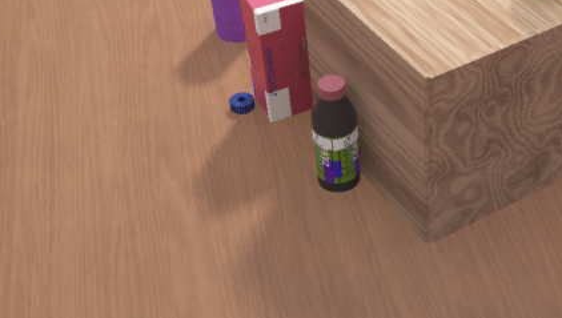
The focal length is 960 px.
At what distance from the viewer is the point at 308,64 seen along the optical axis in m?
1.212

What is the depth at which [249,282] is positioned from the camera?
104.9 centimetres

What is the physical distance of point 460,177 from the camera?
1.019 m

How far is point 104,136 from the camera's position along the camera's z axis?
126.0 centimetres

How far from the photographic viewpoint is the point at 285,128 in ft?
4.057

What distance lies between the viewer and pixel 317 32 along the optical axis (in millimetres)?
1114
